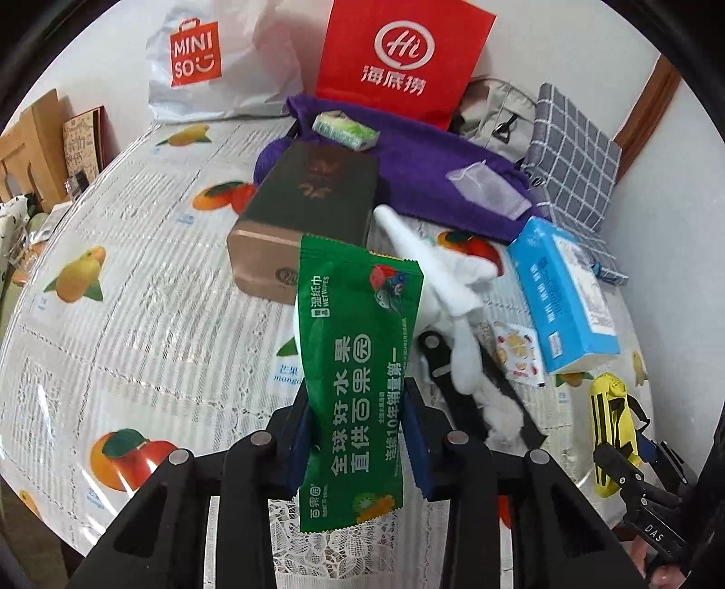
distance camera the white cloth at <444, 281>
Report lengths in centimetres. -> From the lens, the white cloth at <444, 281> is about 16.4 centimetres away.
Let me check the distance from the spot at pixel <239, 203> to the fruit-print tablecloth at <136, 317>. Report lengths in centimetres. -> The distance of the spot at pixel <239, 203> from the fruit-print tablecloth at <136, 317> is about 13.8 centimetres.
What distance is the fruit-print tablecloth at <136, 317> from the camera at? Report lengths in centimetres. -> The fruit-print tablecloth at <136, 317> appears at a camera distance of 15.7 centimetres.
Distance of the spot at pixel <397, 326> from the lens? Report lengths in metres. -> The depth of the spot at pixel <397, 326> is 0.102 metres.
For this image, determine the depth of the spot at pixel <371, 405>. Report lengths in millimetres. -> The distance between the lens and the spot at pixel <371, 405> is 98 millimetres.
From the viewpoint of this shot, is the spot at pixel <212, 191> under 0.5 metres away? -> Yes.
